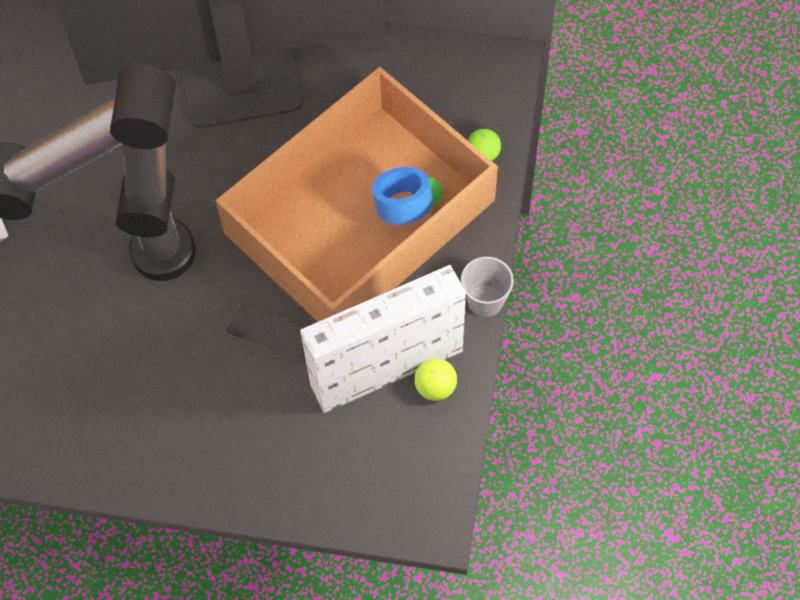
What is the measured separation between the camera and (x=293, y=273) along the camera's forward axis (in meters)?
2.51

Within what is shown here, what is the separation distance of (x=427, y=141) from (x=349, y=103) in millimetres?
165

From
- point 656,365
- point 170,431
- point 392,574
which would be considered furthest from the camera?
point 656,365

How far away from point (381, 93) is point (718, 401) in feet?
3.57

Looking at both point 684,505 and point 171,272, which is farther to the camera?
point 684,505

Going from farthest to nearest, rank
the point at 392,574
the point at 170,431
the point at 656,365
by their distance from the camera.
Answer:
the point at 656,365 > the point at 392,574 > the point at 170,431

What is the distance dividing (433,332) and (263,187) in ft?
1.48

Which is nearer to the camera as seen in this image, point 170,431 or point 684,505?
point 170,431

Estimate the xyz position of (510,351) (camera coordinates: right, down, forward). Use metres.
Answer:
(0.250, 0.116, 3.319)

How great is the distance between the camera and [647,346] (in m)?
3.32

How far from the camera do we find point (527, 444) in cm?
322.0

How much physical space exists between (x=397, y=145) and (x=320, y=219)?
21.1 cm

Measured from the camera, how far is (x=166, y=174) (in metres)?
2.48

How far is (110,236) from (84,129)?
45.2 centimetres

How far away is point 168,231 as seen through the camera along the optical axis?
2.55 meters

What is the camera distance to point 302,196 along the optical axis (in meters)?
2.71

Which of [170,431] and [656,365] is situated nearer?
[170,431]

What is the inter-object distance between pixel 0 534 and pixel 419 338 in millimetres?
1225

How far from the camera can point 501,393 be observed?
3274mm

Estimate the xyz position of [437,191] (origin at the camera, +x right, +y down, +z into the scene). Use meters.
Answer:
(0.068, -0.196, 2.653)

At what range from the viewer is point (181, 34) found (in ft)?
8.69

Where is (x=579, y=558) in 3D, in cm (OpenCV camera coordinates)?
(38.0, 54.7, 310.6)

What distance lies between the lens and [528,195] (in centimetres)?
339.3
